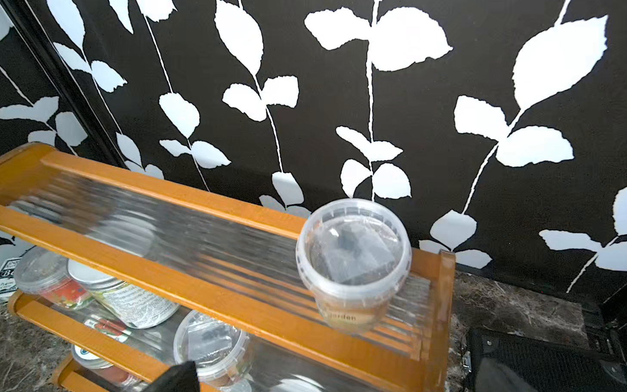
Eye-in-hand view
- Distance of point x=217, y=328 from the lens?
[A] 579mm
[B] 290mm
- B
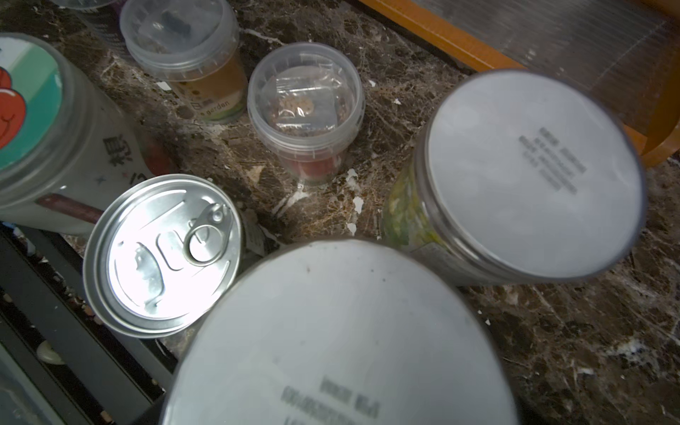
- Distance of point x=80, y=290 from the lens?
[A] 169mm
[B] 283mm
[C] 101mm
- A
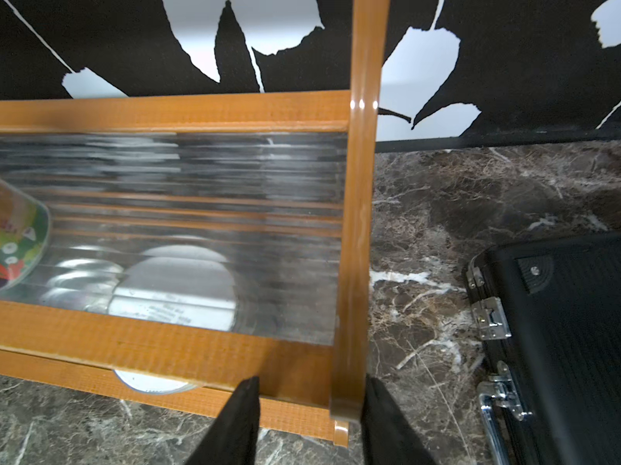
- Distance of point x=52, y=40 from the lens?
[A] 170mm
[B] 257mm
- B
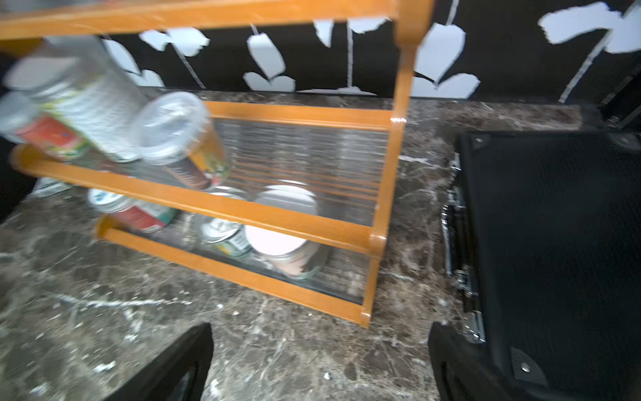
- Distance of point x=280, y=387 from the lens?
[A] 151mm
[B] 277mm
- B
